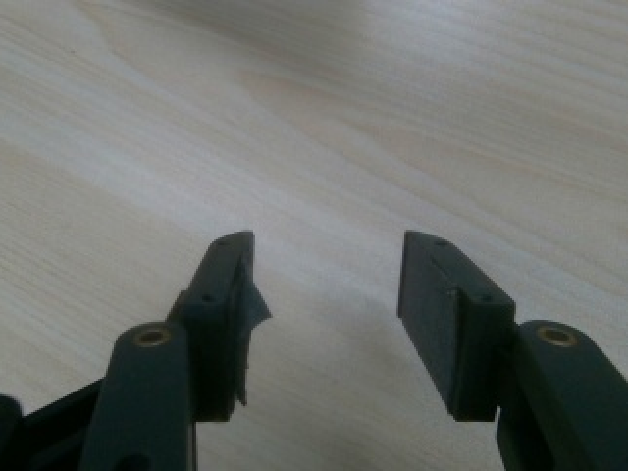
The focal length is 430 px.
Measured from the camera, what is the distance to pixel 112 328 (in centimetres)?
13.8

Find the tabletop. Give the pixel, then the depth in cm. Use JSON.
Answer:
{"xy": [69, 148], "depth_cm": 15.9}

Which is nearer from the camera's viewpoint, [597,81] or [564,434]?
[564,434]

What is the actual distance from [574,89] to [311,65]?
101 mm

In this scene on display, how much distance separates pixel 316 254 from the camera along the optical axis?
5.76 inches

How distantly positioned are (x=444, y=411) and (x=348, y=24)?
0.15 metres

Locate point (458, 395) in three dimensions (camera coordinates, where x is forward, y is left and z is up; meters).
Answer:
(0.079, -0.026, -0.029)

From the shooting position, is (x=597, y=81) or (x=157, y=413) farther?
(x=597, y=81)

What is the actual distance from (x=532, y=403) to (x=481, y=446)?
0.08m

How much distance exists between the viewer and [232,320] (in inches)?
3.02

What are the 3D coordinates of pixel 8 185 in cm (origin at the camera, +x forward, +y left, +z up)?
(15.4, 11.6, 1.9)

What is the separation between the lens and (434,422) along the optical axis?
0.428 feet

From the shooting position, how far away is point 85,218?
15.0cm

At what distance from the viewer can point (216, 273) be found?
8.3 cm

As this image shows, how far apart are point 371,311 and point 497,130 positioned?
0.08 m

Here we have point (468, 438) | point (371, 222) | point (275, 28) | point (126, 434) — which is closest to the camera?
point (126, 434)

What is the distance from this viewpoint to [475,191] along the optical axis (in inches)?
6.06

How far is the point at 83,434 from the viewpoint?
0.06m
